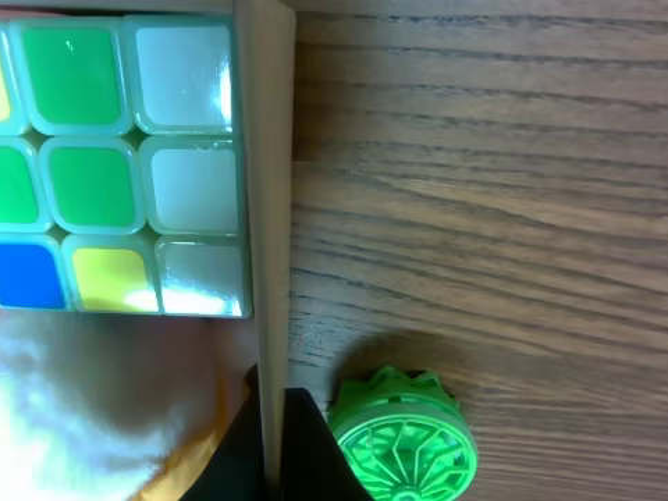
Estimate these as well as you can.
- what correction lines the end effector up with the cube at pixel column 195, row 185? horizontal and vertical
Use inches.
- left by 0.5 inches and up by 1.9 inches
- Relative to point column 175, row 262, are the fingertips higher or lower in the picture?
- lower
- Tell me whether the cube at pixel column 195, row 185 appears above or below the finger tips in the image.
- above
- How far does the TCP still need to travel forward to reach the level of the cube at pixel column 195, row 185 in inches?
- 0.3 inches
